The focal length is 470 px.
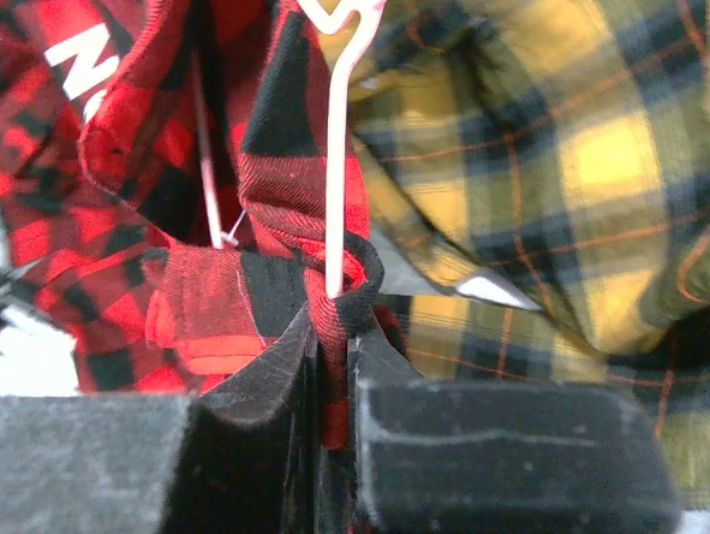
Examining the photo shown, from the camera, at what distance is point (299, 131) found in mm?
135

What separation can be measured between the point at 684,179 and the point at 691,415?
143mm

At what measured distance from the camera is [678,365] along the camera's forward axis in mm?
303

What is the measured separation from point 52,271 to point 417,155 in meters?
0.356

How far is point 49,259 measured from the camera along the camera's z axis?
1.479ft

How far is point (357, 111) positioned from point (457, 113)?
84 mm

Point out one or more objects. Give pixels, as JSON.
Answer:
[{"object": "hanger", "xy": [330, 176]}]

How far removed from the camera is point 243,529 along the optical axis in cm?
4.0

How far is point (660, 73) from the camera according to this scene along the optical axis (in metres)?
0.277

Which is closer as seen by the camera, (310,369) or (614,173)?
(310,369)

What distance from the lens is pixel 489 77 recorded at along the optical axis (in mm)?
344

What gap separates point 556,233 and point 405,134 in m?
0.144

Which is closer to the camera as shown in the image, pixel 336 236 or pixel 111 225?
pixel 336 236

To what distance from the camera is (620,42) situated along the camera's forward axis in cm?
28.7

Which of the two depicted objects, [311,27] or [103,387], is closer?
[311,27]

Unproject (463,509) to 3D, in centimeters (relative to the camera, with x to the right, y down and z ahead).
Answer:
(0.7, 1.5, 2.9)

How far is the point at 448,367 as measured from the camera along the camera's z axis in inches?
15.09

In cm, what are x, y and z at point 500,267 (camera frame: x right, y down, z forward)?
(11.1, 0.0, 35.8)
